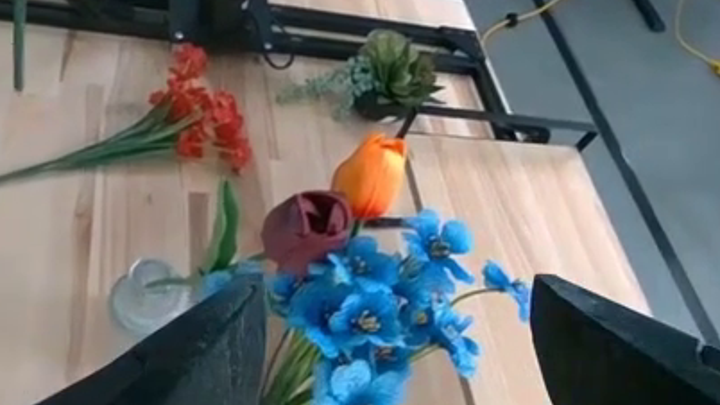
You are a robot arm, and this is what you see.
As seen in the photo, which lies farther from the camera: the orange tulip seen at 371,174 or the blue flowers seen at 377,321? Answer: The orange tulip.
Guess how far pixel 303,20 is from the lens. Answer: 78.0 cm.
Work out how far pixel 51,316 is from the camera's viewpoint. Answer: 48.3 cm.
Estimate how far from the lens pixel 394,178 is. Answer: 28.2 cm.
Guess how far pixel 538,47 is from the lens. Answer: 258.9 cm.
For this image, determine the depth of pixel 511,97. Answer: 231.8 cm.
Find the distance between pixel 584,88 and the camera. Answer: 252.1 cm.
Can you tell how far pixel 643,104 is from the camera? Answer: 260.2 cm.
